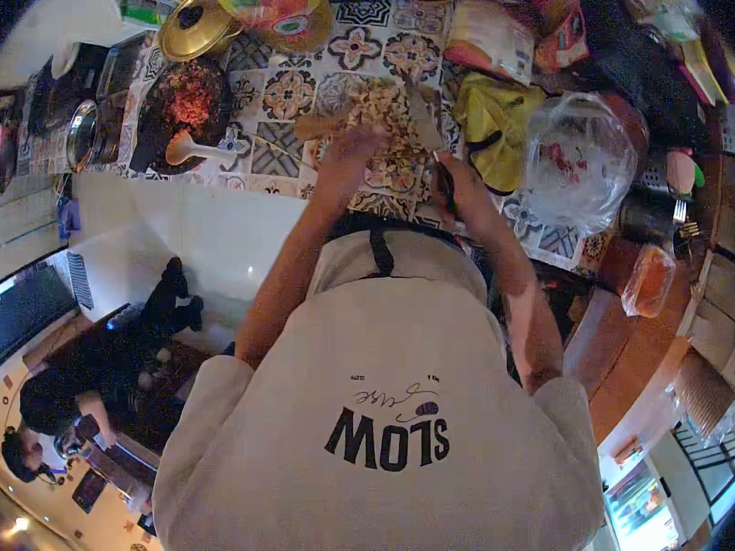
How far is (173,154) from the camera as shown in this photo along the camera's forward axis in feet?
1.270

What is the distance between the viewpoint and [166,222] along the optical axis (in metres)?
1.310

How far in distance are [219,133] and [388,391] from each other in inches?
19.11

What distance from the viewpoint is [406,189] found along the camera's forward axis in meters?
0.452

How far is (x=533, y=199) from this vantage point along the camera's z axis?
1.422 feet

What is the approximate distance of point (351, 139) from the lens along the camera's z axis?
0.408m

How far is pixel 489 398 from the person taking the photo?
241mm

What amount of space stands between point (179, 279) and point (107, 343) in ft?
2.297

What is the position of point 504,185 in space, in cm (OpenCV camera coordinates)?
(23.4, -15.5, 42.4)

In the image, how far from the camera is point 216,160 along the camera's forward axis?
447mm

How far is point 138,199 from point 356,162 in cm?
158.5

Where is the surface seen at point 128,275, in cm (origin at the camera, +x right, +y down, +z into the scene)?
(-141.0, -0.8, 122.4)

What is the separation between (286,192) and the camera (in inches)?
18.35

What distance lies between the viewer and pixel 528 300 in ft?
1.114

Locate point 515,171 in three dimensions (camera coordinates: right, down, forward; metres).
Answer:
(0.250, -0.177, 0.406)
